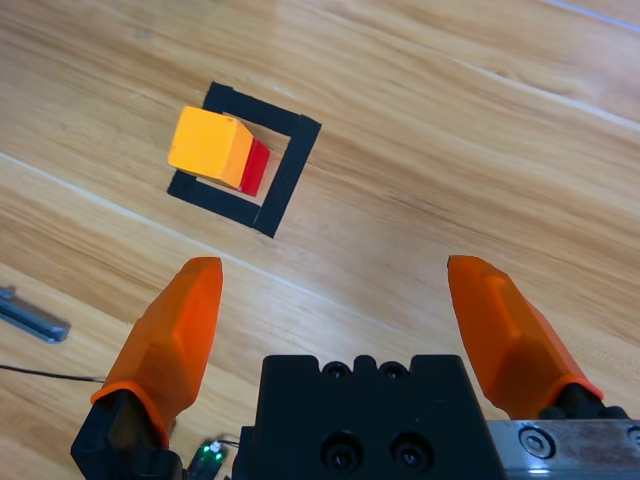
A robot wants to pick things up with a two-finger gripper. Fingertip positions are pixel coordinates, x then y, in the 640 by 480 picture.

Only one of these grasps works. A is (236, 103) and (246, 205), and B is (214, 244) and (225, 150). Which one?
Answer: A

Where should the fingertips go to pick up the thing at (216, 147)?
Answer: [[207, 198], [222, 105]]

